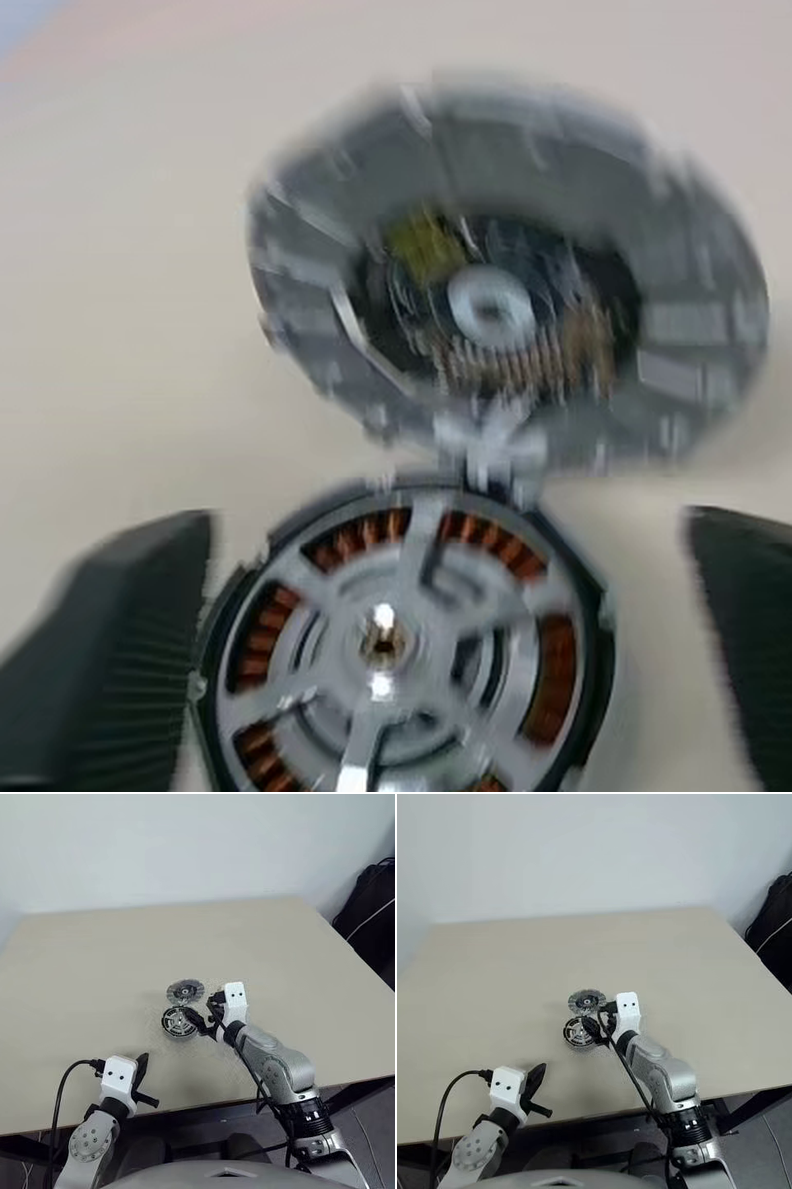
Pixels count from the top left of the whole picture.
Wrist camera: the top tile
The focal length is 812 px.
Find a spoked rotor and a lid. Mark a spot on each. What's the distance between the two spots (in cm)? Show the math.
Spoked rotor: pixel (385, 659), depth ≈ 15.8 cm
Lid: pixel (513, 290), depth ≈ 16.7 cm
Gap in the image plane ≈ 7.8 cm
Depth gap = 16.7 - 15.8 = 0.9 cm
Distance = √(gap in the image plane² + depth gap²) = √(7.8² + 0.9²) = 7.9 cm
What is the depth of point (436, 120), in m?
0.140
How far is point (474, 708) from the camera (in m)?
0.149
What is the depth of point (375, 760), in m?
0.148
